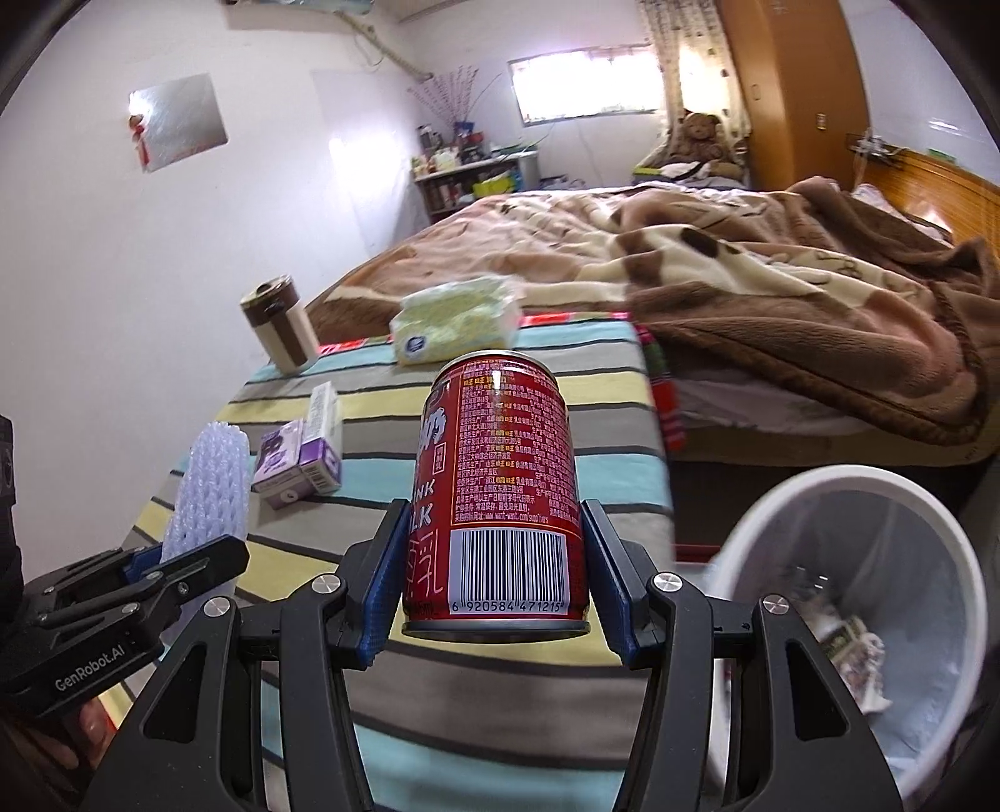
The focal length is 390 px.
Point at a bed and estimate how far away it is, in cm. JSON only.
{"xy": [719, 269], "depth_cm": 54.0}
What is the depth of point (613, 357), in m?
0.353
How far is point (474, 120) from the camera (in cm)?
209.2
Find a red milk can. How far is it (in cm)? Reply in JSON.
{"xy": [494, 488], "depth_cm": 9.2}
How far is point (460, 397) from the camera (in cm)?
11.0
